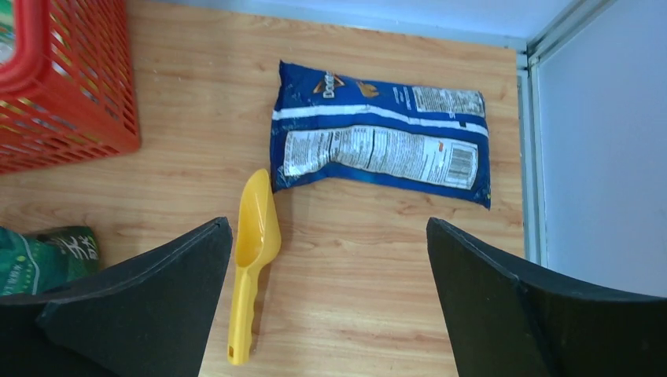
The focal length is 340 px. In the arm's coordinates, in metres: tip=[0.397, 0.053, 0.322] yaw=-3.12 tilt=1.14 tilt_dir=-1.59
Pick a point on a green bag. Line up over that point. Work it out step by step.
Green bag: pixel (49, 257)
Where the gripper would land: (306, 259)
Offset right in the picture ≈ -0.248 m
Offset up in the picture ≈ -0.004 m
Picture right, in the arm's axes = (cos(yaw), sin(yaw)) = (cos(-3.12), sin(-3.12)) = (-1.000, -0.022)
Picture up, in the arm's axes = (-sin(yaw), cos(yaw)) = (0.022, -1.000)
Move = offset right × picture right + offset up × picture up = -0.248 × (-1.000, -0.022) + (-0.004) × (0.022, -1.000) = (0.248, 0.009) m
Goal = tip + move = (0.397, 0.053) + (0.248, 0.009) = (0.645, 0.062) m
Distance to move = √(0.248² + 0.009²) = 0.248 m
Lined up before the move (within 0.02 m)? 0.248 ≥ 0.02, so no
